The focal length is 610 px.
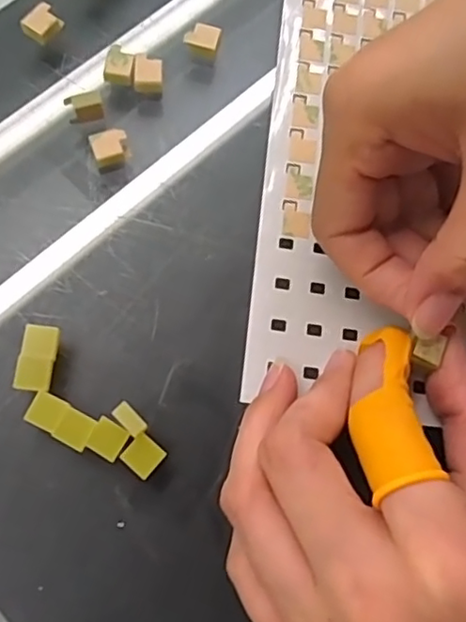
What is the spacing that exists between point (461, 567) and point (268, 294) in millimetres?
99

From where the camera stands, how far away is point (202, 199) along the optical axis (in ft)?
0.699

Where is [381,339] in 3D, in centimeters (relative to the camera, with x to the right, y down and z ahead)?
(4.5, 0.9, 18.8)

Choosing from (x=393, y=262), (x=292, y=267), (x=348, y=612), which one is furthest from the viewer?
(x=292, y=267)

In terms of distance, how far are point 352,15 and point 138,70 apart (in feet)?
0.292

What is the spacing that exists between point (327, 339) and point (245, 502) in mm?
64

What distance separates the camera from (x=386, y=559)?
5.83 inches

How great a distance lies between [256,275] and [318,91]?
0.254 feet

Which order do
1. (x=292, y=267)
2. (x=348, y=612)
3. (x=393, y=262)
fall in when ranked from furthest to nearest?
(x=292, y=267), (x=393, y=262), (x=348, y=612)

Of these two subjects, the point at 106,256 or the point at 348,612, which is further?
the point at 106,256

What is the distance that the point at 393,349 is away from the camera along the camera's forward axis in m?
0.184

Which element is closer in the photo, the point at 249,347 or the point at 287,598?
the point at 287,598

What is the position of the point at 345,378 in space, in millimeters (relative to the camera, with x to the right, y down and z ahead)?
(33, 20, 183)

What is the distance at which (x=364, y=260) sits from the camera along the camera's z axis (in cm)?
18.8

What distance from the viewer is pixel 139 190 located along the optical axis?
0.928m

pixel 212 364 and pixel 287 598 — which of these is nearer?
pixel 287 598

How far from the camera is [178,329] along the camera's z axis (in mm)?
203

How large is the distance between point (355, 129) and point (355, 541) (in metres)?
0.106

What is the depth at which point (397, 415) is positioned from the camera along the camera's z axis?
16.5 cm

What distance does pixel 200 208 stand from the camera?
0.212 m

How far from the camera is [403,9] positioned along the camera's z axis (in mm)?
244

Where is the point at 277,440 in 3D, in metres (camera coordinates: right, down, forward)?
(0.011, 0.034, 0.161)

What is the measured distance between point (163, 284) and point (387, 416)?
84 millimetres
